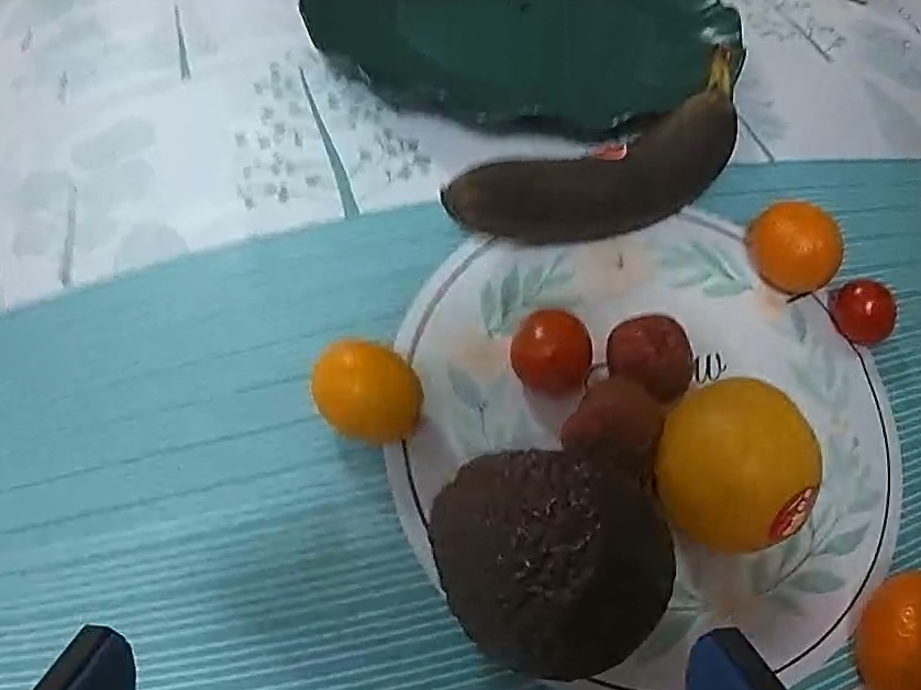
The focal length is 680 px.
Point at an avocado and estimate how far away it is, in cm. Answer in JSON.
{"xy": [552, 564], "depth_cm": 15.1}
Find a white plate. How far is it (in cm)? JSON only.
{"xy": [862, 513], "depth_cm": 20.8}
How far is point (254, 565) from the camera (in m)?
0.212
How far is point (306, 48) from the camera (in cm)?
31.4
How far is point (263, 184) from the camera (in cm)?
27.4
